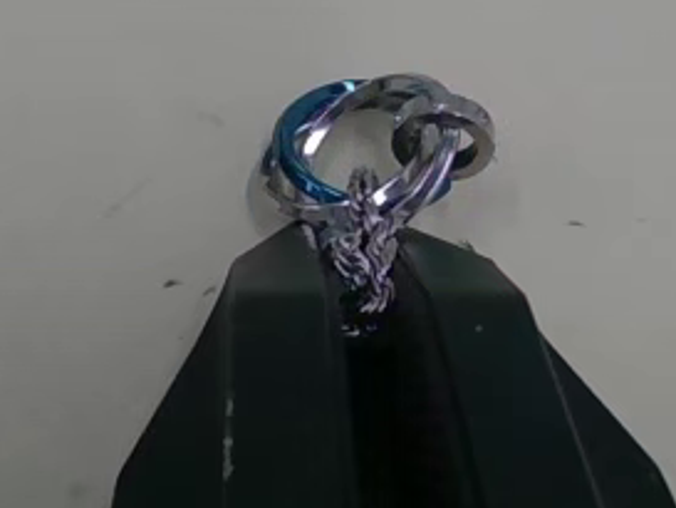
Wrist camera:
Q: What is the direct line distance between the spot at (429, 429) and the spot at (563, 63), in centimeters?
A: 6.6 centimeters
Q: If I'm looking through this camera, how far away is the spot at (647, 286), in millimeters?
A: 107 millimeters
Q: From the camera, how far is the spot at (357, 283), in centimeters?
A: 9.5 centimeters
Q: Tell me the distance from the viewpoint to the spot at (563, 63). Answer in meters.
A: 0.122 meters
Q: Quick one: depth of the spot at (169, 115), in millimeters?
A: 111 millimeters
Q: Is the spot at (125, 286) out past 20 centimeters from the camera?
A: no
